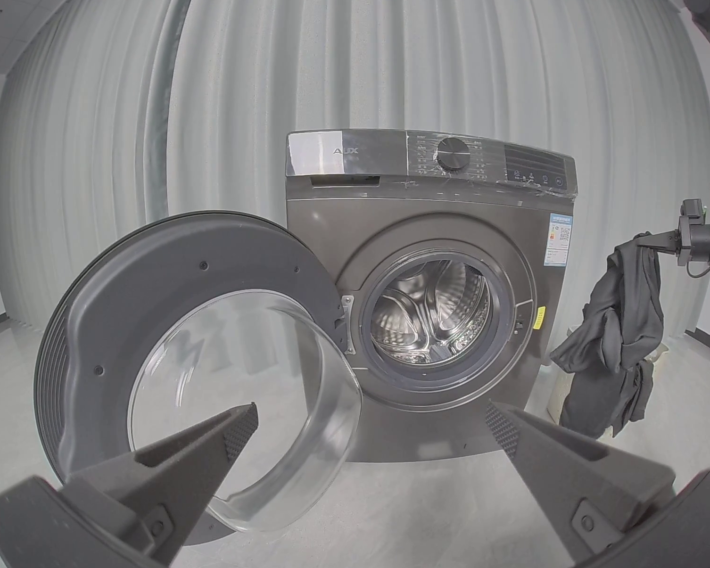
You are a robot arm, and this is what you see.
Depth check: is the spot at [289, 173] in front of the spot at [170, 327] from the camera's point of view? Nope.
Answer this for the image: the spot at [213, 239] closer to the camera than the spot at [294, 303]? Yep.
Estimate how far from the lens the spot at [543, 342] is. It's about 48.5 cm away.
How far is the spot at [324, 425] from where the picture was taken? That's 37.3 cm.
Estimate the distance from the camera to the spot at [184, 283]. Its depth is about 19.8 cm.
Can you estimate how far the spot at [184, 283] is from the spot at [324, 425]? ~31.0 cm
